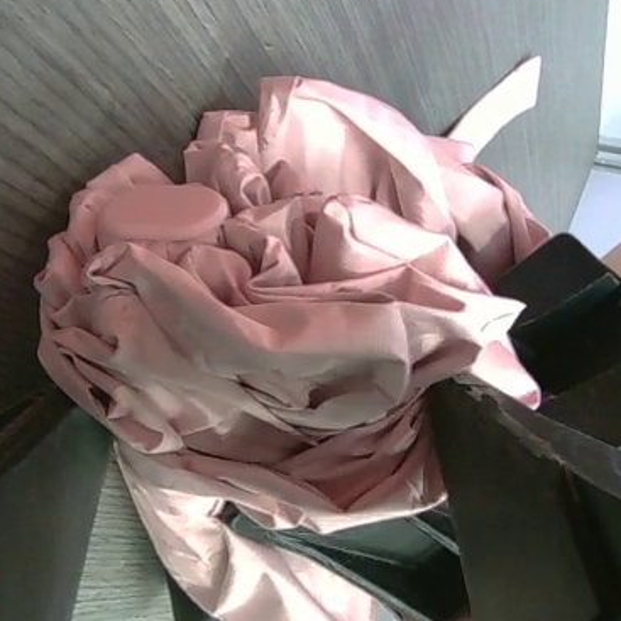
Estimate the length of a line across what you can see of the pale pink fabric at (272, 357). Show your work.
Real size ≈ 12.2 cm
Endpoints: (162, 557), (405, 119)
Size in pixels = √((405 − 162)² + (557 − 119)²) = 501 px
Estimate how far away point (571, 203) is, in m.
0.694
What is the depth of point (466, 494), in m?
0.122
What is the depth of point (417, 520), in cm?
17.1
